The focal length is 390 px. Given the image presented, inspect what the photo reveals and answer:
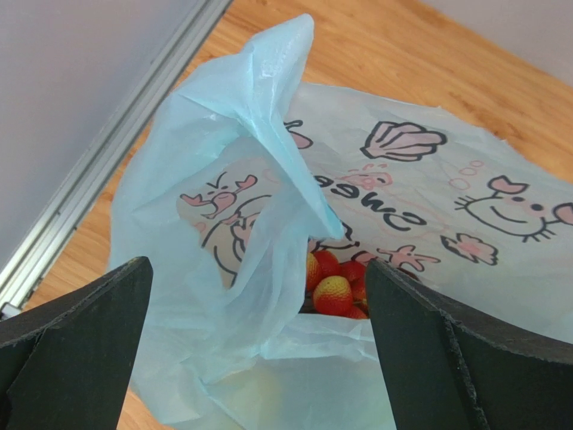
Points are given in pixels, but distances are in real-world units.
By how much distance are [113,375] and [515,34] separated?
710 millimetres

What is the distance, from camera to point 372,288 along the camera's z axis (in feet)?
0.474

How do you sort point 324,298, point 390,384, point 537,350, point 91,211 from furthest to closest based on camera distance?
point 91,211
point 324,298
point 390,384
point 537,350

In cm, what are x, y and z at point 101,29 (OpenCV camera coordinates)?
(-18.3, -18.3, 37.0)

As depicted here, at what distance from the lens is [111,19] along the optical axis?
0.379 meters

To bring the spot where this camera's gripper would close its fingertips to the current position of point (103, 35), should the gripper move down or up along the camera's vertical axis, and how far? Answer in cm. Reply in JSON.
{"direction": "up", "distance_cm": 20.1}

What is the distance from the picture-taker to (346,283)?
347 mm

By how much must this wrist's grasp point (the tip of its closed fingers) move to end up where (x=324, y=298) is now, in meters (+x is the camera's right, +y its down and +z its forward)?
(0.043, 0.052, 0.192)

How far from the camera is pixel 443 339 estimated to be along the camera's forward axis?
90 millimetres

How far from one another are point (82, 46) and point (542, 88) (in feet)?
2.130

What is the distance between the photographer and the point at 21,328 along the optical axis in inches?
2.95

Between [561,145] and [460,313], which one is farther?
[561,145]

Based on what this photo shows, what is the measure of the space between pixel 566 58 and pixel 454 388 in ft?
2.305

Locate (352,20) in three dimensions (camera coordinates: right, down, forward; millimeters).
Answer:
(96, -285, 576)

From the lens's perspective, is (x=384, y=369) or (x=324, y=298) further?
(x=324, y=298)

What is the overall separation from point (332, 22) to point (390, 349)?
54.9 centimetres

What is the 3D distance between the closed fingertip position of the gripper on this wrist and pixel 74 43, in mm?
323

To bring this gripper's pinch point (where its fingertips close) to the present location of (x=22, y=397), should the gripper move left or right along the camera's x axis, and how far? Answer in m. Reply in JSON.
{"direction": "left", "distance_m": 0.036}

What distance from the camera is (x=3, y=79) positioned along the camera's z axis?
11.35 inches

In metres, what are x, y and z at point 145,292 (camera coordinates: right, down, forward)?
(-0.051, 0.028, 0.135)

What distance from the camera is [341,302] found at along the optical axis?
340 millimetres

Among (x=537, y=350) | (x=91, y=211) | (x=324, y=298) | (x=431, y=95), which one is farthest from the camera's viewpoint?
(x=431, y=95)

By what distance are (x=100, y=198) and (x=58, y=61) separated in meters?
0.150

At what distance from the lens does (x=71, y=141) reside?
412 millimetres

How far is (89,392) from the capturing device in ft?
0.302

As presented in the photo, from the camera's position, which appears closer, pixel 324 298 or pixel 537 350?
pixel 537 350

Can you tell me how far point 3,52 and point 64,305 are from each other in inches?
11.17
